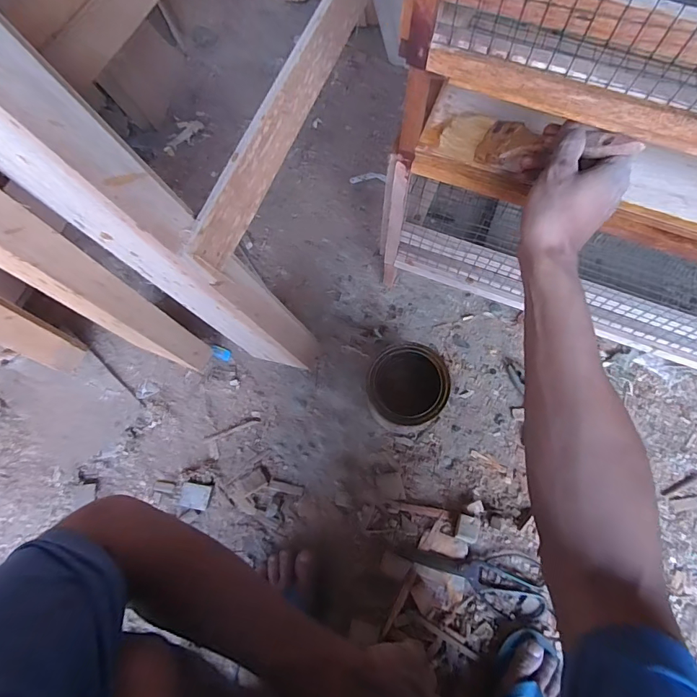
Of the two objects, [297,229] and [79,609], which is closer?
[79,609]

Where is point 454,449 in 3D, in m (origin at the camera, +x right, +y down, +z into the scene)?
(0.163, 0.153, 0.661)

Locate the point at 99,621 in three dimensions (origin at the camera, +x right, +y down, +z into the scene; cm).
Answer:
(-13.3, 14.6, 24.0)

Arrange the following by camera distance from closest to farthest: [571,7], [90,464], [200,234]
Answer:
1. [571,7]
2. [200,234]
3. [90,464]

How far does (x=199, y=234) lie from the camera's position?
41.2cm

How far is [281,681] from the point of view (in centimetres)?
30.8

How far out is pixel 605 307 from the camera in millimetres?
547

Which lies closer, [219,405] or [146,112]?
[219,405]

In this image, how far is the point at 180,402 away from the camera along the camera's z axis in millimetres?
710

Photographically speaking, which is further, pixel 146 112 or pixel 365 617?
pixel 146 112

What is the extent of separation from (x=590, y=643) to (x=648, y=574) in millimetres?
57

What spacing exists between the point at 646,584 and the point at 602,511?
0.04 metres

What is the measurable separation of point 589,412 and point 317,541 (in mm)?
455

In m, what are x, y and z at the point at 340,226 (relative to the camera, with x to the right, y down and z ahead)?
(-0.014, -0.225, 0.788)

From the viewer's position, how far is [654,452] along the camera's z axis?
2.097 ft

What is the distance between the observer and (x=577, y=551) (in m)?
0.29

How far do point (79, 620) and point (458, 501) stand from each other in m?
0.51

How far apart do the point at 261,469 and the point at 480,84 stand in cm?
57.6

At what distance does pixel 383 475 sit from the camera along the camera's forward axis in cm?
66.0

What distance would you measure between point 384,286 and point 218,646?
547 millimetres

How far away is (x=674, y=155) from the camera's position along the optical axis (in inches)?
16.50

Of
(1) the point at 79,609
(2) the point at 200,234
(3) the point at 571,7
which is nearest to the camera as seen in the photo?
(1) the point at 79,609

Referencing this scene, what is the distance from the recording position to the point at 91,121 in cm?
31.8
